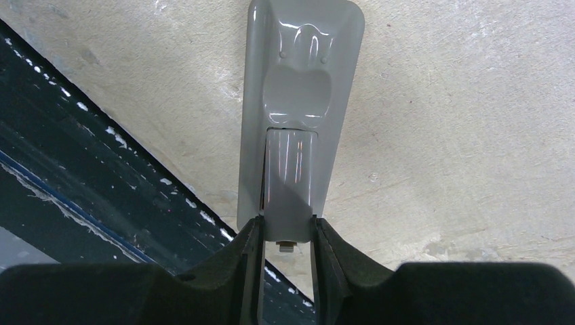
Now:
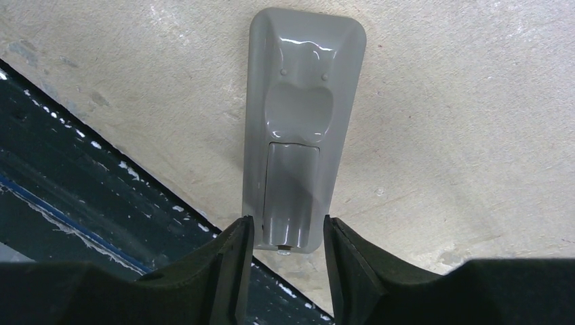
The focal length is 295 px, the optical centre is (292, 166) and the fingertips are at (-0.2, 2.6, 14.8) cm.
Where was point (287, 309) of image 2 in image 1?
[270, 293]
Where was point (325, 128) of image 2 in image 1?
[324, 112]
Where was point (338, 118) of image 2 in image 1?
[336, 103]
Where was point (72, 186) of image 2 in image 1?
[52, 150]
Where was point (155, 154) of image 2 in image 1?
[146, 122]
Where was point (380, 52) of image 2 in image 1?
[388, 32]
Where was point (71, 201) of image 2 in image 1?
[50, 166]
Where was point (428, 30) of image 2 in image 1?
[437, 13]
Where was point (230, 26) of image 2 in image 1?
out of view
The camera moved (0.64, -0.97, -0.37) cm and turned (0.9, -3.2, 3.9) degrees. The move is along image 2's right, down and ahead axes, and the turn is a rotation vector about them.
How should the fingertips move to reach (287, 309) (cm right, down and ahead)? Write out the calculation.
In image 1: (270, 293)
Lens distortion: small
With the camera's turn undone = (270, 293) rotated by (-0.9, 3.2, -3.9) degrees = (295, 299)
Disparity in y = 299 - 309 = -10 px
Pixels from centre = 299 - 166 = 133 px
Depth = (focal length * move down - pixels from centre * move ahead) / disparity = (295 * (-0.97) - 133 * (-0.37)) / (-10) = (-286.15 - (-49.21)) / (-10) = -236.94 / (-10) = 23.7 cm
Right of the camera = (x - centre x) * depth / focal length = (287 - 292) * 23.7 / 295 = -0.4 cm
Down from the camera = (y - centre y) * depth / focal length = (309 - 166) * 23.7 / 295 = 11.5 cm
From the fingertips = (right, down, depth) - fingertips = (-0.4, 11.5, 23.7) - (-0.2, 2.6, 14.8) = (-0.2, 8.9, 8.9) cm
If I closed now, would that point be between the fingertips? no
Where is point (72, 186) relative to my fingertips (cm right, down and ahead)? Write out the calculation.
In image 1: (52, 150)
Lens distortion: small
With the camera's turn undone = (52, 150) rotated by (-0.9, 3.2, -3.9) degrees = (78, 170)
Disparity in y = 170 - 186 = -16 px
Pixels from centre = 170 - 166 = 4 px
Depth = (focal length * move down - pixels from centre * move ahead) / disparity = (295 * (-0.97) - 4 * (-0.37)) / (-16) = (-286.15 - (-1.48)) / (-16) = -284.67 / (-16) = 17.8 cm
Right of the camera: about -13.5 cm
Down from the camera: about 1.2 cm
From the fingertips = (right, down, depth) - fingertips = (-13.5, 1.2, 17.8) - (-0.2, 2.6, 14.8) = (-13.3, -1.4, 3.0) cm
If I closed now, would that point be between the fingertips? no
